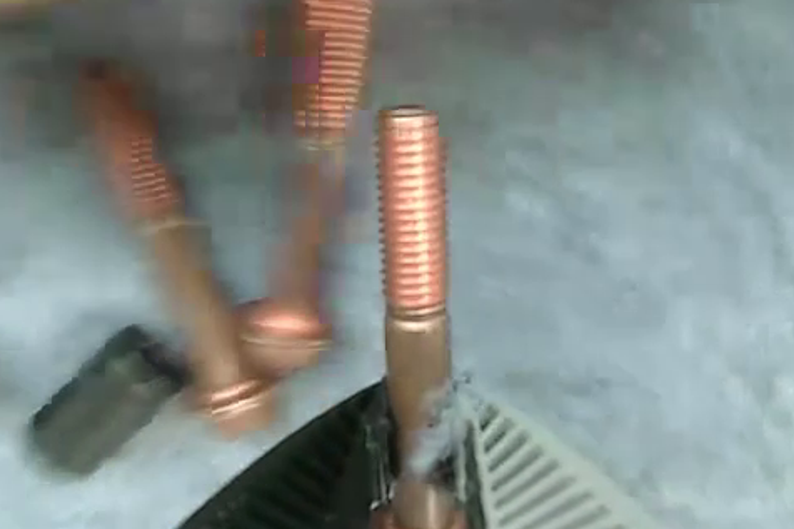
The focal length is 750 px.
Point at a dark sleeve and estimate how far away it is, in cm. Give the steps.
Position in the image: (109, 396)
Edges: (45, 464), (166, 344)
Size in the image = √((166 − 45)² + (464 − 344)²) = 170 px
Physical size ≈ 3.5 cm
Distance from the camera = focal length × physical size / size in the image = 750 × 3.5 / 170 = 15.4 cm
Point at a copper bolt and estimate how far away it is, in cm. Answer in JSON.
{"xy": [411, 231], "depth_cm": 10.9}
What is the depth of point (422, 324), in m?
0.11
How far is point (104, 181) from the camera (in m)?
0.15
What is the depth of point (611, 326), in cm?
15.6
